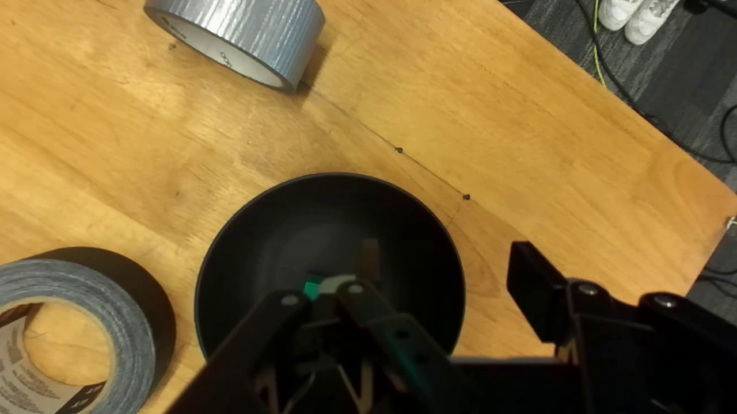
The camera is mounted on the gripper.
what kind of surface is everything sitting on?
it's a light brown wooden tabletop.
Determine whether the spot at pixel (301, 72) is positioned at a distance of less than 40 cm from the camera. Reply YES or NO.
YES
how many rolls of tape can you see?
two rolls
Tell me the distance from the viewpoint to the spot at pixel (259, 171). [cm]
Looks like 31.8 cm.
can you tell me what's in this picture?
a black gripper reaches over a black bowl with a small green object in it, with rolls of tape nearby on a wooden table.
Do you think the black bowl near (339, 201) or the spot at pixel (323, 307) is closer to the camera?
Closer: the spot at pixel (323, 307)
